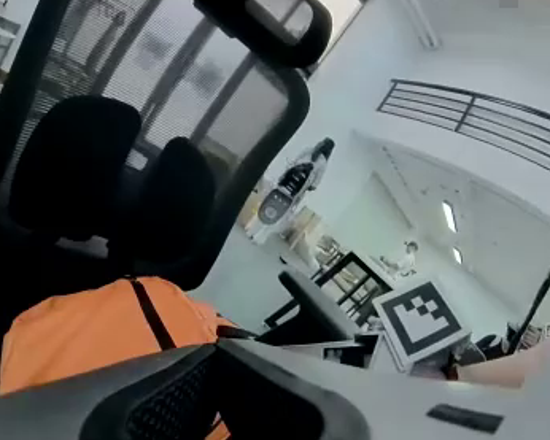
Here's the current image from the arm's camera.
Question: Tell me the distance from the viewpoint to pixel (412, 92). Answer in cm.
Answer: about 397cm

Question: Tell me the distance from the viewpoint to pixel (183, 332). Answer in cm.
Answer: about 24cm

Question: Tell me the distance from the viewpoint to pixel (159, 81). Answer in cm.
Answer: about 31cm

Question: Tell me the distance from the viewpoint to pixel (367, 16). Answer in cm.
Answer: about 355cm

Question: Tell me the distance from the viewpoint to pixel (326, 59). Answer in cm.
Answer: about 366cm

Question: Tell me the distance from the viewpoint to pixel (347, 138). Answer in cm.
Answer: about 451cm

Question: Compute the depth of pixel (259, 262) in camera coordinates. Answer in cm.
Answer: about 272cm

